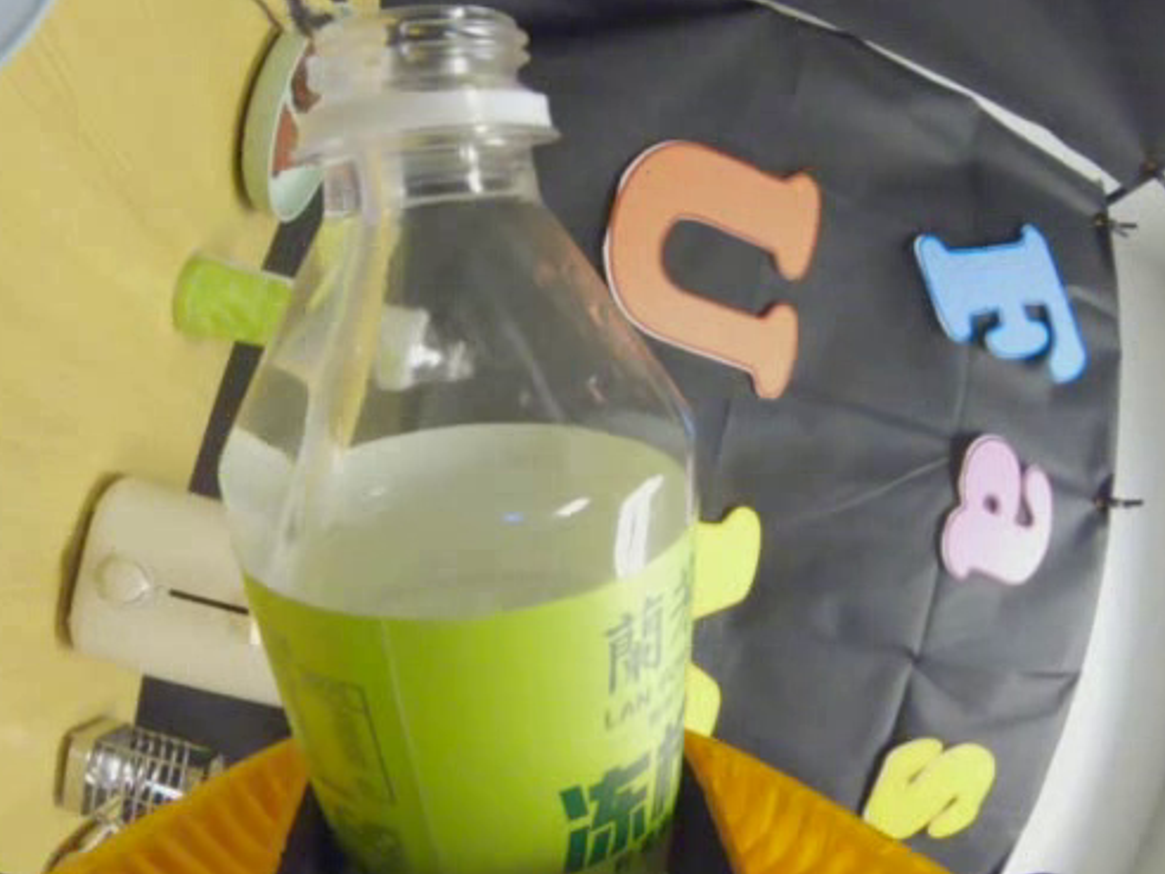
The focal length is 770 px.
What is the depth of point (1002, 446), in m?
0.97
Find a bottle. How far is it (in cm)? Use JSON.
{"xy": [458, 467], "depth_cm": 8.4}
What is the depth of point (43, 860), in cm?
37.8
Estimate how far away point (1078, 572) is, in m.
1.01
